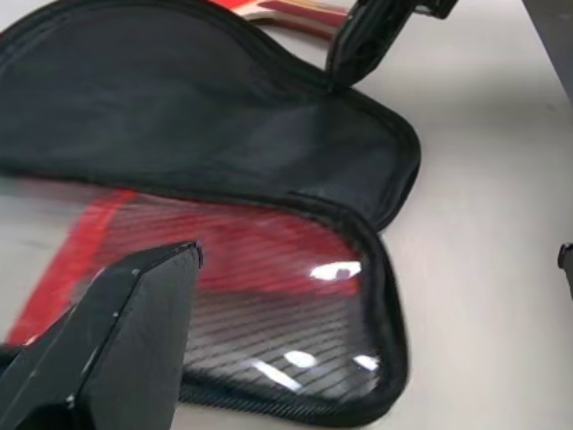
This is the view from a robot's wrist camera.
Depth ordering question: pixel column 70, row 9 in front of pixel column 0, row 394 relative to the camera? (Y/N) N.
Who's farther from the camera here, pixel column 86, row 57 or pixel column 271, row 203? pixel column 86, row 57
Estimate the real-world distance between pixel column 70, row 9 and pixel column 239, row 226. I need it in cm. 21.4
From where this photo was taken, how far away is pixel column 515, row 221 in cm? 26.6
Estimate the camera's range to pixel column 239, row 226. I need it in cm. 25.6
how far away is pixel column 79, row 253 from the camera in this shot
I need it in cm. 25.2
